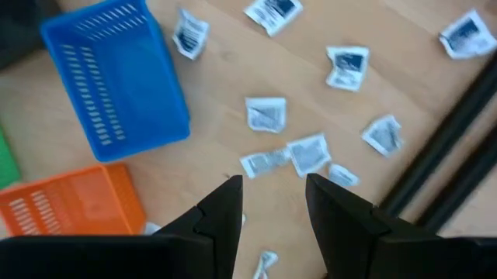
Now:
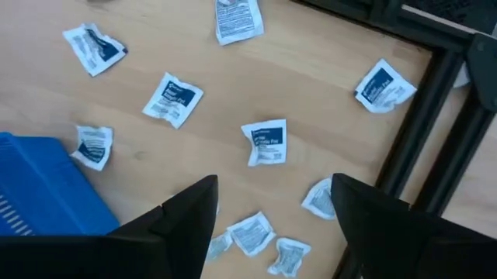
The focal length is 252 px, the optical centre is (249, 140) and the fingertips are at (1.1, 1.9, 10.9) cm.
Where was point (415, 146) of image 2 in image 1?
[479, 103]
